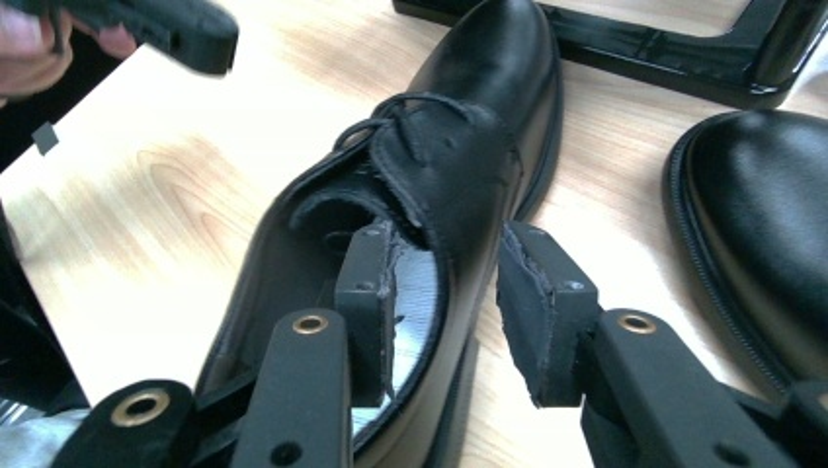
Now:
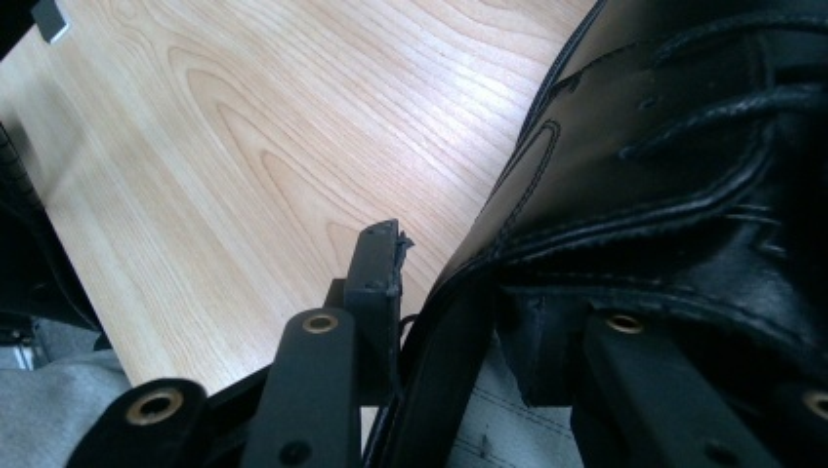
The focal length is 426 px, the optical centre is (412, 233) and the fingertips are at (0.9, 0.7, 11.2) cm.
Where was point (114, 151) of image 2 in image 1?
[89, 226]
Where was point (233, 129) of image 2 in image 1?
[182, 201]
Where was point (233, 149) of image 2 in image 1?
[181, 214]
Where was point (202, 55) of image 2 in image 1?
[162, 154]
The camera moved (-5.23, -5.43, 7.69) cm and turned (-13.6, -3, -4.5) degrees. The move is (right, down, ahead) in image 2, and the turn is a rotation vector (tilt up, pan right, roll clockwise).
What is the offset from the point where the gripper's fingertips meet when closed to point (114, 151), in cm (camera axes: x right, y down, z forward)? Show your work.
Same point in image 1: (89, 226)
Lens distortion: small
Corrected for the turn = (89, 226) rotated by (13.6, 3, 4.5) degrees = (117, 100)
Disparity in y = 100 - 151 = -51 px
Pixels from centre = 100 - 233 = -133 px
Depth = (focal length * move down - pixels from centre * move ahead) / disparity = (426 * (-5.43) - (-133) * 7.69) / (-51) = (-2313.18 - (-1022.77)) / (-51) = -1290.41 / (-51) = 25.3 cm
Right of the camera ≈ -17.9 cm
Down from the camera ≈ -5.0 cm
Offset = (right, down, depth) - fingertips = (-17.9, -5.0, 25.3) - (0.9, 0.7, 11.2) = (-18.8, -5.7, 14.1) cm
Is that point where the fingertips would close? no
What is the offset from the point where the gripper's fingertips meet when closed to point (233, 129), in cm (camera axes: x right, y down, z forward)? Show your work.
Same point in image 1: (182, 201)
Lens distortion: small
Corrected for the turn = (182, 201) rotated by (13.6, 3, 4.5) degrees = (206, 80)
Disparity in y = 80 - 129 = -49 px
Pixels from centre = 80 - 233 = -153 px
Depth = (focal length * move down - pixels from centre * move ahead) / disparity = (426 * (-5.43) - (-153) * 7.69) / (-49) = (-2313.18 - (-1176.57)) / (-49) = -1136.61 / (-49) = 23.2 cm
Right of the camera = (x - centre x) * depth / focal length = (233 - 412) * 23.2 / 426 = -9.7 cm
Down from the camera = (y - centre y) * depth / focal length = (129 - 233) * 23.2 / 426 = -5.7 cm
Offset = (right, down, depth) - fingertips = (-9.7, -5.7, 23.2) - (0.9, 0.7, 11.2) = (-10.6, -6.4, 12.0) cm
Is that point where the fingertips would close? no
